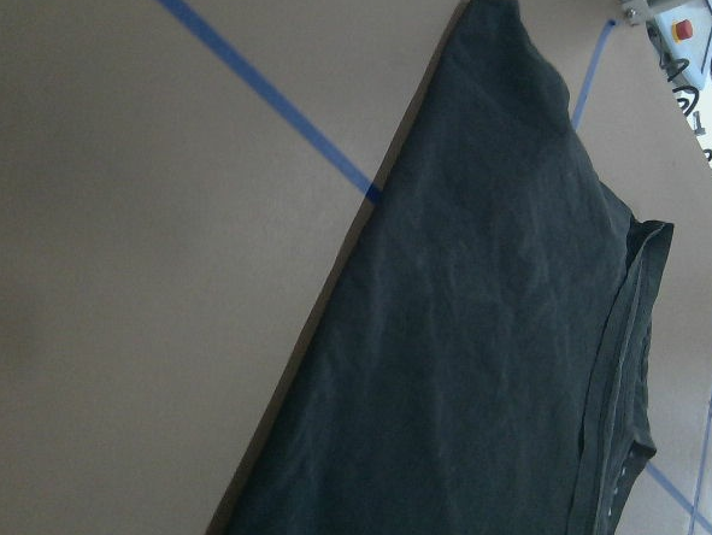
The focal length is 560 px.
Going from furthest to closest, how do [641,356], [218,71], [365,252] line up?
[641,356], [365,252], [218,71]

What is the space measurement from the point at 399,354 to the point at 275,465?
9.5 centimetres

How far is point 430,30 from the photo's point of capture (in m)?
0.36

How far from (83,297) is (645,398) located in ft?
1.63

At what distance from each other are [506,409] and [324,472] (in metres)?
0.15

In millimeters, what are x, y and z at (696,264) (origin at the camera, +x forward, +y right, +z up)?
(646, 397, 4)

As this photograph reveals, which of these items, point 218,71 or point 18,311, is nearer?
point 18,311

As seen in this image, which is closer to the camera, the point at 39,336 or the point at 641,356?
the point at 39,336

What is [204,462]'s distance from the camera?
245 mm

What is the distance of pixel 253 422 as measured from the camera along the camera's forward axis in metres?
0.26

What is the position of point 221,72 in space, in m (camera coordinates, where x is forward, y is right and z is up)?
(0.264, -0.063, 0.091)

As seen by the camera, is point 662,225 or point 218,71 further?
point 662,225

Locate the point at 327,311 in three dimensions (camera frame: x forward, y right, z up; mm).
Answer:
(291, -15, -23)

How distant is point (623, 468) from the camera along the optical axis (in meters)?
0.48

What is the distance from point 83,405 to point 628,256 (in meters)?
0.48

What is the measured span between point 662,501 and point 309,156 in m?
0.50

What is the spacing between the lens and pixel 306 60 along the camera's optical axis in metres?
0.30

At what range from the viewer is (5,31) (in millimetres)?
208

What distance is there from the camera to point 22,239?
207 millimetres

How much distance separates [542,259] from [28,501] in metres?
0.36

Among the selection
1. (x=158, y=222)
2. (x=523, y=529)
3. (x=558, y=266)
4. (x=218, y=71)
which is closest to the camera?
(x=158, y=222)

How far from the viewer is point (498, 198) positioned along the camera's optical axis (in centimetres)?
39.4

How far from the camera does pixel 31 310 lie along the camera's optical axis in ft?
0.68
